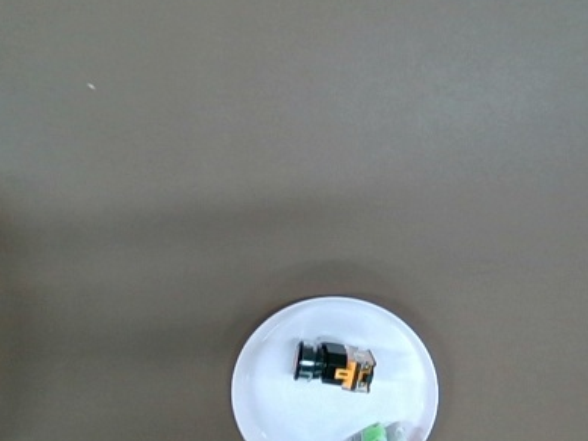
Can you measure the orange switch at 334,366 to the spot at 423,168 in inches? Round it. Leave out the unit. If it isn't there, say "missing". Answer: 7
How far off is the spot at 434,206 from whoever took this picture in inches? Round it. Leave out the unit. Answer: 20
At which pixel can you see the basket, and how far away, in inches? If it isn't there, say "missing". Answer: missing
